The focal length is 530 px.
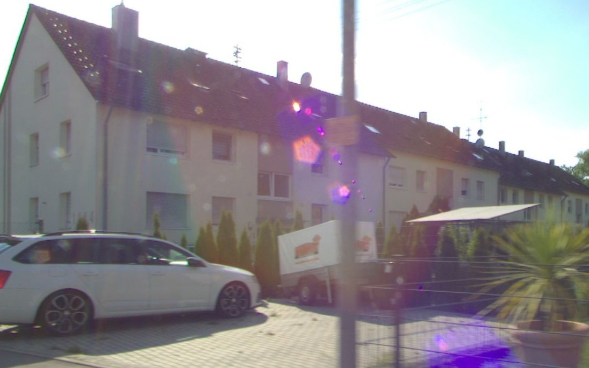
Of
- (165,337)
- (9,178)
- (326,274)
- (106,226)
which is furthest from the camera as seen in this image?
(9,178)

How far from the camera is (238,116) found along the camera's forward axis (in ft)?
80.1

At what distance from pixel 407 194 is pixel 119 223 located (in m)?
18.4

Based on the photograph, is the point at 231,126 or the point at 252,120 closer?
the point at 231,126

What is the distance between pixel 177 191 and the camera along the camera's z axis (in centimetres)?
2195

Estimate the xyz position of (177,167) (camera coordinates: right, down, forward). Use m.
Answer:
(-4.50, -0.56, 22.03)

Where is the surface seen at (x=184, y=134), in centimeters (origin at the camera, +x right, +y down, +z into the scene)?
(-432, -189, 2265)

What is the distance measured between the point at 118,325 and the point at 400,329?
4738mm

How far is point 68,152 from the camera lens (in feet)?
75.6

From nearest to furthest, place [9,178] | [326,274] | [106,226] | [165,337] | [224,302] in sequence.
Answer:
[165,337] → [224,302] → [326,274] → [106,226] → [9,178]

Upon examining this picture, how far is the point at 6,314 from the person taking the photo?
7605 millimetres

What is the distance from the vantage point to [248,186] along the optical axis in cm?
2411

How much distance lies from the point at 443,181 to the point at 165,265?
29622mm

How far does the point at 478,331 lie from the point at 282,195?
18689 millimetres

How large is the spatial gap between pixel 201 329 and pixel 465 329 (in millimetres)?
4245

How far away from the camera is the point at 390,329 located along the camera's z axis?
27.4 feet

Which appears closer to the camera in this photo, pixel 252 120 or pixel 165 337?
pixel 165 337

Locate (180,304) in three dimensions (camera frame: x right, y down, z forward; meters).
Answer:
(-1.84, 1.92, 8.99)

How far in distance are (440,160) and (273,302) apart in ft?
84.8

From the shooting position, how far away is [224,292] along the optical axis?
31.1 feet

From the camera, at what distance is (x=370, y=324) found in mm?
8841

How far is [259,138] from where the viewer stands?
24.7 meters

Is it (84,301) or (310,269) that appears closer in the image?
(84,301)
